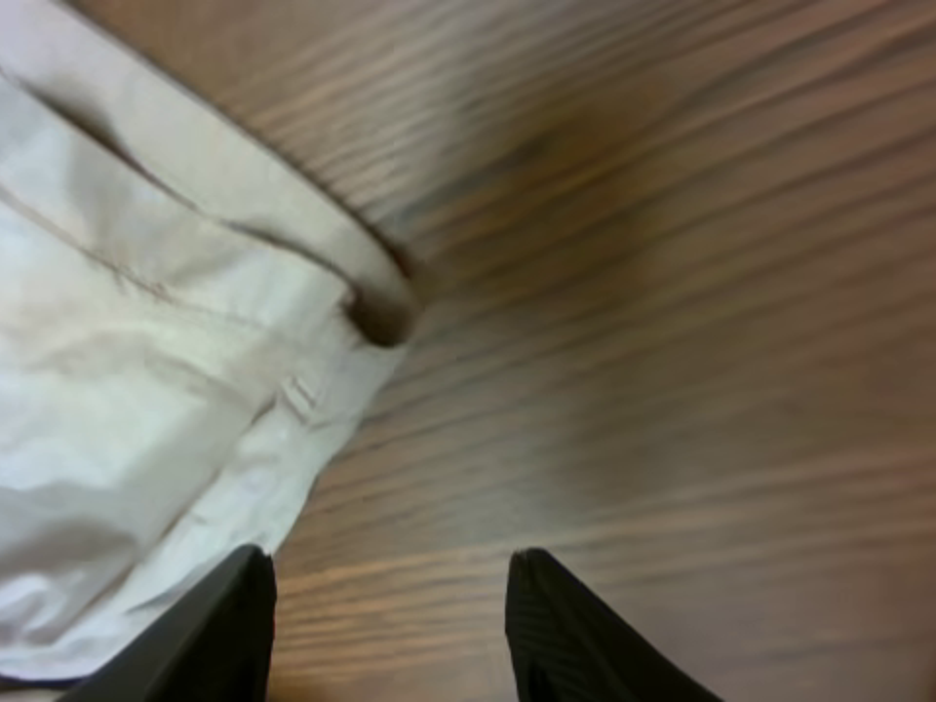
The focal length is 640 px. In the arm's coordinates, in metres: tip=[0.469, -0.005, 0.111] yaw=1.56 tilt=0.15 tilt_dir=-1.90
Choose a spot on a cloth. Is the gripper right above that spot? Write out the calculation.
Cloth: at (78, 369)
Where the gripper would land: (442, 324)
Offset right in the image ≈ -0.123 m
Offset up in the image ≈ -0.019 m
Image right, in the arm's axes = (cos(yaw), sin(yaw)) = (cos(1.56), sin(1.56)) = (0.011, 1.000)
Image up, in the arm's axes = (-sin(yaw), cos(yaw)) = (-1.000, 0.011)
Move = offset right × image right + offset up × image up = -0.123 × (0.011, 1.000) + (-0.019) × (-1.000, 0.011) = (0.018, -0.123) m
Goal = tip + move = (0.469, -0.005) + (0.018, -0.123) = (0.487, -0.128) m
Length of the move = √(0.018² + (-0.123)²) = 0.124 m
Lined up (within 0.02 m)? 0.124 ≥ 0.02, so no
